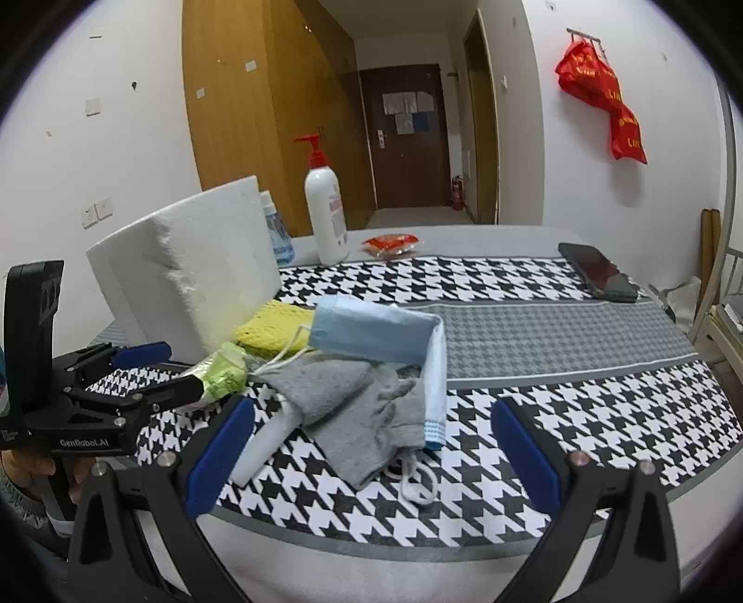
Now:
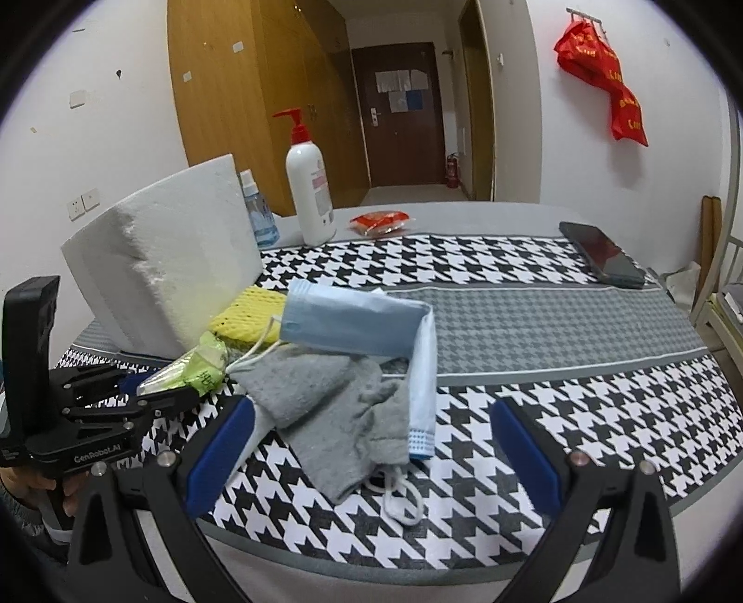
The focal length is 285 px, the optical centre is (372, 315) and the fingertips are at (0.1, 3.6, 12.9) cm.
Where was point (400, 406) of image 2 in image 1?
[418, 397]
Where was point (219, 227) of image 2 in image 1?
[244, 244]
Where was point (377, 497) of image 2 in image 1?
[395, 483]
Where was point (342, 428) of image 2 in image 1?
[363, 424]
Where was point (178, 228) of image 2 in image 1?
[208, 242]
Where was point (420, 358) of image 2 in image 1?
[432, 362]
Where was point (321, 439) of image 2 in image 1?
[344, 434]
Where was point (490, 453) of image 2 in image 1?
[494, 445]
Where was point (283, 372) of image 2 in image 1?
[310, 374]
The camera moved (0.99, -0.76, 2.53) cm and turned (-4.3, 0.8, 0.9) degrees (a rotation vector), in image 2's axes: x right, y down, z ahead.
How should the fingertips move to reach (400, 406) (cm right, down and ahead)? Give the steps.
In image 1: (418, 397)
Lens distortion: small
Corrected for the turn = (418, 397) rotated by (4.3, -0.8, -0.9) degrees = (414, 373)
Shift in y = 373 - 406 = -33 px
Pixels from centre = 373 - 315 = 58 px
Depth = (focal length * move down - pixels from centre * move ahead) / shift = (285 * (-0.76) - 58 * 2.53) / (-33) = (-216.6 - 146.74) / (-33) = -363.34 / (-33) = 11.0 cm
Right of the camera = (x - centre x) * depth / focal length = (400 - 372) * 11.0 / 285 = 1.1 cm
Down from the camera = (y - centre y) * depth / focal length = (406 - 315) * 11.0 / 285 = 3.5 cm
From the fingertips = (right, down, depth) - fingertips = (1.1, 3.5, 11.0) - (0.1, 3.6, 12.9) = (1.0, -0.1, -1.9) cm
Is that point where the fingertips would close? yes
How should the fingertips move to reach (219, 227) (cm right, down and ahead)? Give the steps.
In image 1: (244, 244)
Lens distortion: too large to triangulate
Estimated depth ~ 25.0 cm
Right of the camera ~ -15.5 cm
Down from the camera ~ -9.0 cm
From the fingertips = (right, down, depth) - fingertips = (-15.5, -9.0, 25.0) - (0.1, 3.6, 12.9) = (-15.6, -12.6, 12.1) cm
Is that point where the fingertips would close? no
